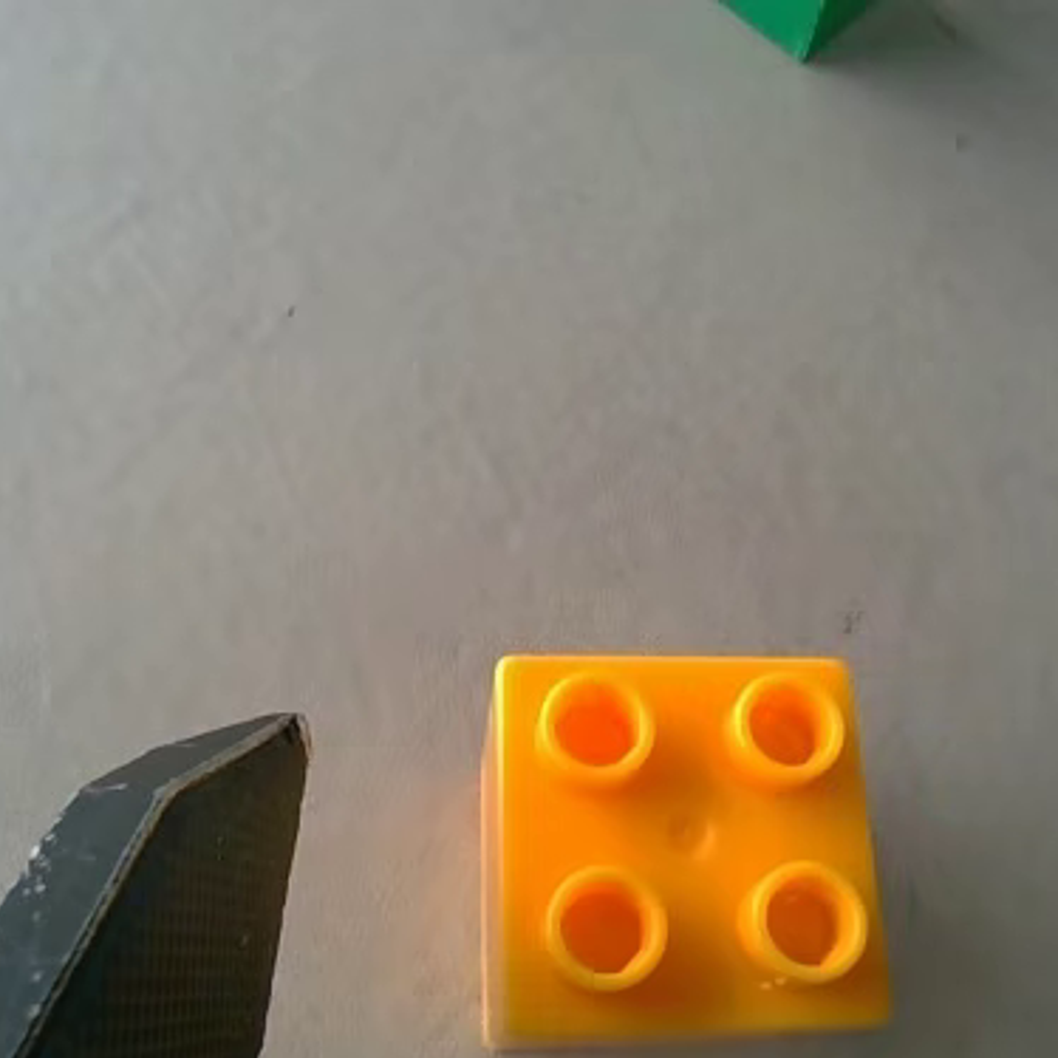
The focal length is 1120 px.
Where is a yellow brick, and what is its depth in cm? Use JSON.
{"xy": [680, 847], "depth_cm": 9.6}
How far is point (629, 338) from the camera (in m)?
0.155
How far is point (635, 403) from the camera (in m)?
0.152
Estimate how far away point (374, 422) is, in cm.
14.5
